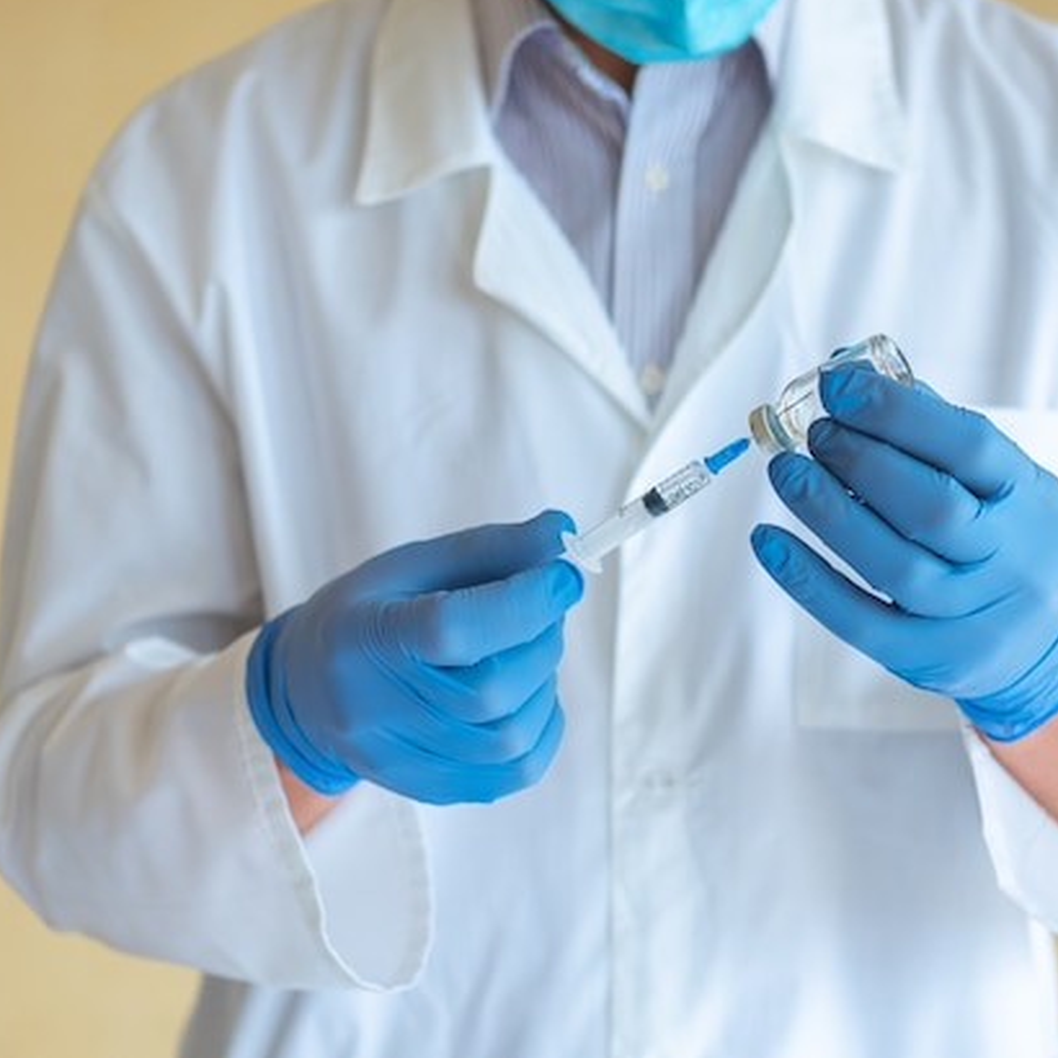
The longest side of the lab coat cuff at (347, 876) is approximately 16 cm.
The longest side of the vaccine vial is approximately 7 cm.
A grasp on the shirt placket requires a jaw opening of about 4 cm.
Relative to the camera, the blue latex glove at (940, 553) sits at a depth of 113 cm.
Width-wise, the syringe comes in at 1 cm.
